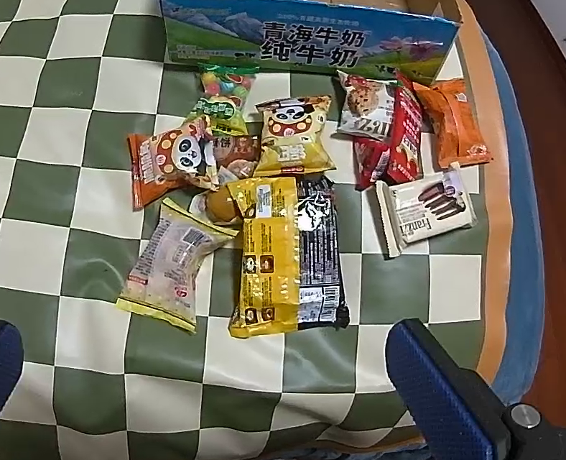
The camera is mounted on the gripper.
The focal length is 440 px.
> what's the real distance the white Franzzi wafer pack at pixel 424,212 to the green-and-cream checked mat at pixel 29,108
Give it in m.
Approximately 0.360 metres
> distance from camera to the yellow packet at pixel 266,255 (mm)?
Approximately 313 millimetres
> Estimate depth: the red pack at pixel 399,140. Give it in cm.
Approximately 33.1 centimetres
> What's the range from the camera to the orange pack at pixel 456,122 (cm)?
Approximately 34.5 centimetres
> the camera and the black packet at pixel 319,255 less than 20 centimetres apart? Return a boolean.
False
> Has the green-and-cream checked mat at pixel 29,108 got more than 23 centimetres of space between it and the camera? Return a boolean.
True
